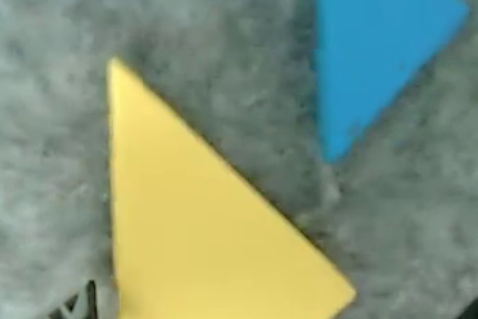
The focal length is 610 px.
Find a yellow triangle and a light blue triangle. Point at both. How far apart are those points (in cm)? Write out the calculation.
Yellow triangle: pixel (199, 280), depth ≈ 13.1 cm
Light blue triangle: pixel (369, 11), depth ≈ 11.1 cm
Gap across the image ≈ 5.8 cm
Depth gap = 13.1 − 11.1 = 2.0 cm
Distance = √(gap across the image² + depth gap²) = √(5.8² + 2.0²) = 6.1 cm
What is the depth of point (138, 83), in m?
0.114
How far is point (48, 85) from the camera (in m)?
0.117
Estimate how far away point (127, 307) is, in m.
0.132
